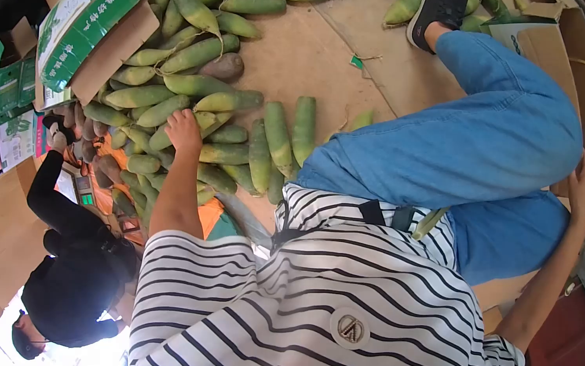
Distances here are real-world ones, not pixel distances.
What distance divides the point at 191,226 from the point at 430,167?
12.49 inches

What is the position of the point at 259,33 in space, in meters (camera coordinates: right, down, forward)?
(-0.085, -0.394, 0.545)

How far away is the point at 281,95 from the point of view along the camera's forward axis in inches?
24.73

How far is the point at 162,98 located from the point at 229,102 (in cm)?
19.4

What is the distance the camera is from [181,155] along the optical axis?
17.63 inches

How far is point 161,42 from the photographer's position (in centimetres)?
49.7

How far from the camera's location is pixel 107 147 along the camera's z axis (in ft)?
2.691

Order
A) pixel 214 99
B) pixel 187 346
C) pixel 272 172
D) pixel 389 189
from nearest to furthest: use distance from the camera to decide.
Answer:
pixel 187 346 < pixel 389 189 < pixel 214 99 < pixel 272 172

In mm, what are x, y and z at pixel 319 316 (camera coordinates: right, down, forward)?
(19, 90, 145)

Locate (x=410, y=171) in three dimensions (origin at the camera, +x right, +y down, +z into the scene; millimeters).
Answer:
(137, -14, 258)

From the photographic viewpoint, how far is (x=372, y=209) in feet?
0.897

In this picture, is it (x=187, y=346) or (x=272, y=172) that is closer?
(x=187, y=346)

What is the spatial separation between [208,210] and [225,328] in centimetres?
76.5

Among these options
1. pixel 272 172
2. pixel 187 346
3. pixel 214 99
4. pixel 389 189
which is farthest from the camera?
pixel 272 172

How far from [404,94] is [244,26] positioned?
0.451m

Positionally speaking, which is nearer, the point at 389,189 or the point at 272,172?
the point at 389,189

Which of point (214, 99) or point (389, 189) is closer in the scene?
point (389, 189)

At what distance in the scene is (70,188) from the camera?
2.955ft

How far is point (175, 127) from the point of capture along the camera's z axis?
502mm

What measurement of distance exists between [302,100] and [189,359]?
22.28 inches

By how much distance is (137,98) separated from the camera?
538 millimetres

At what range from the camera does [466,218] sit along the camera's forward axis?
35.4 cm

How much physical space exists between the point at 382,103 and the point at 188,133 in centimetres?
48.6
